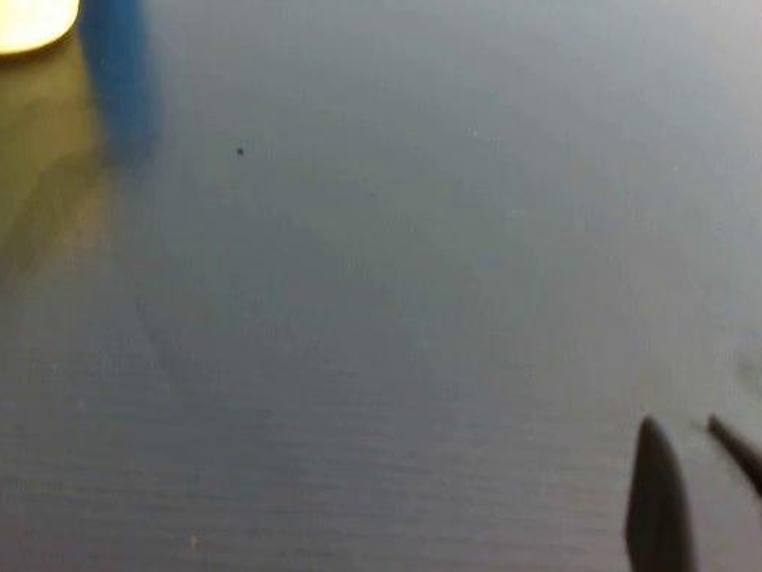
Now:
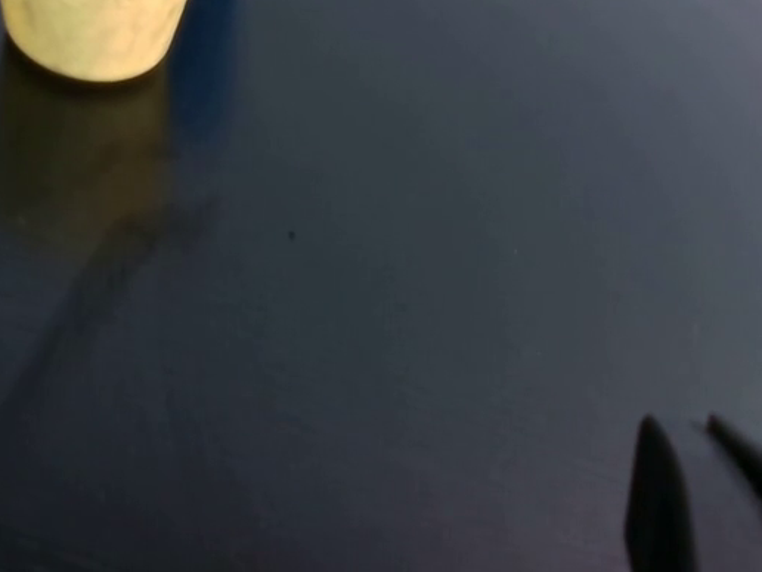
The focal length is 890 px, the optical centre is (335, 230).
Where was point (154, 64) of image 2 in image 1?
[65, 28]
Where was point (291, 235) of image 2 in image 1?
[242, 154]
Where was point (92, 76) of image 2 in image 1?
[2, 45]
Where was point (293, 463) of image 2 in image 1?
[290, 347]
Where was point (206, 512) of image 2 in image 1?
[203, 403]
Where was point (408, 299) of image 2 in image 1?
[378, 192]
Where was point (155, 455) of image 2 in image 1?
[135, 359]
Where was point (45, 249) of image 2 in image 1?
out of view
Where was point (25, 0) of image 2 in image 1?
out of view
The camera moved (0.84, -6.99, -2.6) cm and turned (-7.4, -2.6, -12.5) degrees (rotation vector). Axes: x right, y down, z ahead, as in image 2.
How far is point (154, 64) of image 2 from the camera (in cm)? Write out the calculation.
Same point in image 1: (65, 28)
Lens distortion: small
Corrected for the turn = (65, 28) rotated by (7.4, 2.6, 12.5) degrees = (162, -145)
Disparity in y = -145 − 64 = -209 px
Pixels from centre = -145 − 230 = -375 px
Depth = (focal length × move down − pixels from centre × move ahead) / disparity = (890 × (-6.99) − (-375) × (-2.6)) / (-209) = (-6221.1 − 975) / (-209) = -7196.1 / (-209) = 34.4 cm
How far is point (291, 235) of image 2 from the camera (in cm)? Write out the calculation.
Same point in image 1: (242, 154)
Lens distortion: small
Corrected for the turn = (242, 154) rotated by (7.4, 2.6, 12.5) degrees = (312, 23)
Disparity in y = 23 − 235 = -212 px
Pixels from centre = 23 − 230 = -207 px
Depth = (focal length × move down − pixels from centre × move ahead) / disparity = (890 × (-6.99) − (-207) × (-2.6)) / (-212) = (-6221.1 − 538.2) / (-212) = -6759.3 / (-212) = 31.9 cm
